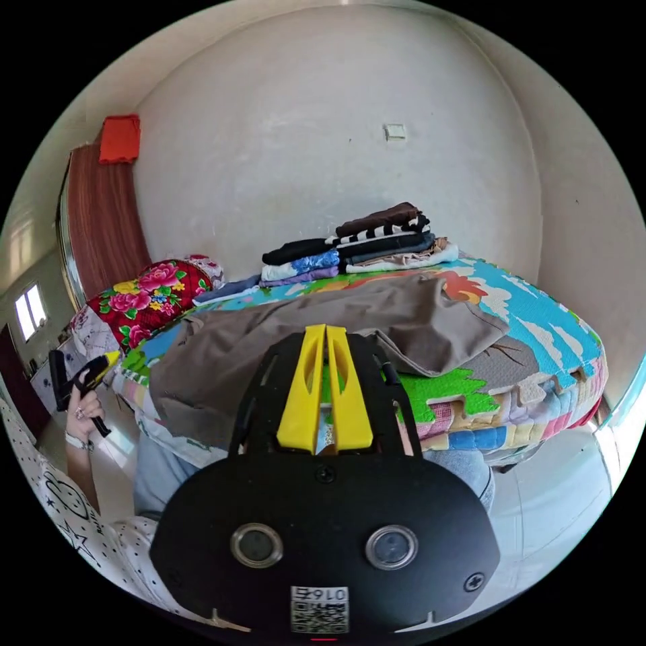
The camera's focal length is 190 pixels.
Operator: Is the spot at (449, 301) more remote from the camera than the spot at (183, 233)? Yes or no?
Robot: no
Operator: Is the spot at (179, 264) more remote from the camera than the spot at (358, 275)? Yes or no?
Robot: yes
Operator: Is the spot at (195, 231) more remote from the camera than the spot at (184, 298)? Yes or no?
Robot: yes
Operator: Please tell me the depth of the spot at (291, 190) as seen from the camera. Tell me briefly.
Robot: Around 115.9 centimeters.
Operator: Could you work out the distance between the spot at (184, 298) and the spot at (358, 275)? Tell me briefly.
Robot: About 116.0 centimeters apart.
